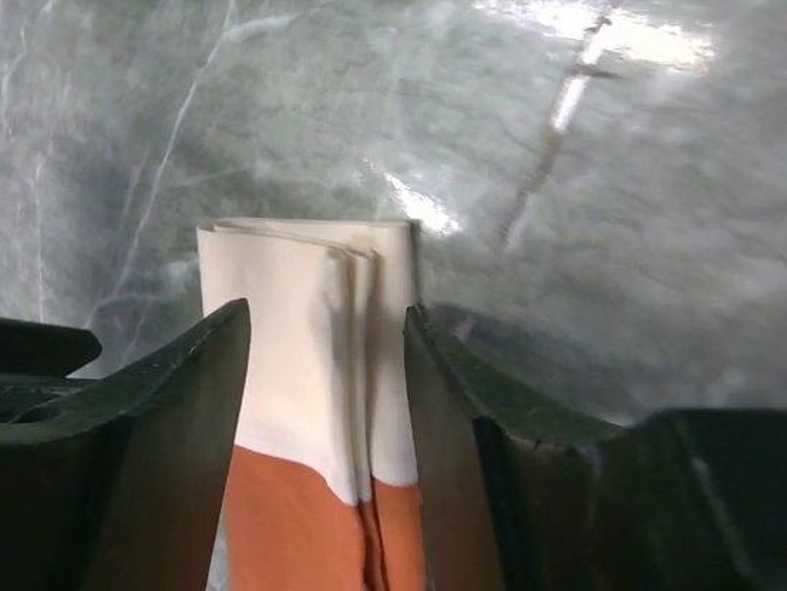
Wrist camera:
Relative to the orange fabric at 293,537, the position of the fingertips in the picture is higher.
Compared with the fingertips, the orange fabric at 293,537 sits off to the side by 11 mm to the left.
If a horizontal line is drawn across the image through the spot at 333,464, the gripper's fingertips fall above it.
